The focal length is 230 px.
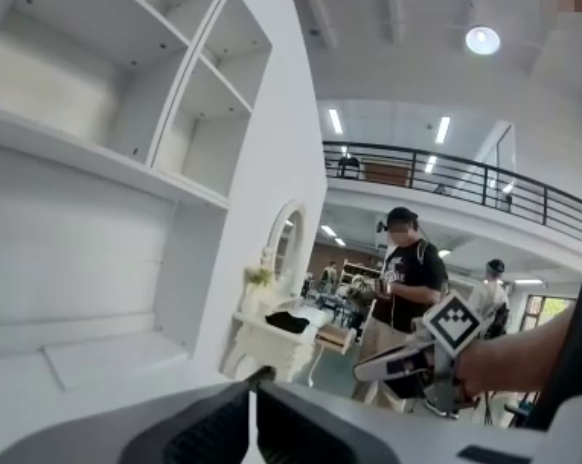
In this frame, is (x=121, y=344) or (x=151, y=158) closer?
(x=151, y=158)

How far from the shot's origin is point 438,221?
3947mm

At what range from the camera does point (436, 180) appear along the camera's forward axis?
432.5cm

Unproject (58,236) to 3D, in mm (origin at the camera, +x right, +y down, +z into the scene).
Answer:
(-569, -14, 403)

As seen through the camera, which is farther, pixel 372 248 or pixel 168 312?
pixel 372 248

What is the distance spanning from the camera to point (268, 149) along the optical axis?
4.214ft

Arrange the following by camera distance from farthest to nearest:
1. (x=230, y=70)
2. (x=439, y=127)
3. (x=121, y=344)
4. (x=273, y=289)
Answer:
(x=439, y=127) → (x=273, y=289) → (x=230, y=70) → (x=121, y=344)

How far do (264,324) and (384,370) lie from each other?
39.40 inches

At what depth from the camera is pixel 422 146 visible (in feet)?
17.775

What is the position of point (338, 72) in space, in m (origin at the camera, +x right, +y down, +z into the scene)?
(1.096, -3.400, 4.600)

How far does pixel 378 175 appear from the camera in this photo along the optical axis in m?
4.518

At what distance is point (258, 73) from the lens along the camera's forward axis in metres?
0.724

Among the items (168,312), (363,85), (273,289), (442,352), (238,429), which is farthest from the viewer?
(363,85)

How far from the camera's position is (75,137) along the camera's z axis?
10.46 inches

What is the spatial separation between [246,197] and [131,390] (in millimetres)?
970

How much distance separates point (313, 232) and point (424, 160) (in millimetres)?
3500

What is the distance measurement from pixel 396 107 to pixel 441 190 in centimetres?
216.7

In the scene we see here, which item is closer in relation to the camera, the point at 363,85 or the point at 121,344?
the point at 121,344

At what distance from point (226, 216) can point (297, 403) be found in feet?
2.097

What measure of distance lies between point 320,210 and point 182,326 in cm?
207.7

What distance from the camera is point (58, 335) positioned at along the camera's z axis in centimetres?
38.3

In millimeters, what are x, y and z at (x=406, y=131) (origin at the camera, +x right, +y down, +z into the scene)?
(2742, -2413, 5280)

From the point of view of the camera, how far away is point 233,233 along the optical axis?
1.120m
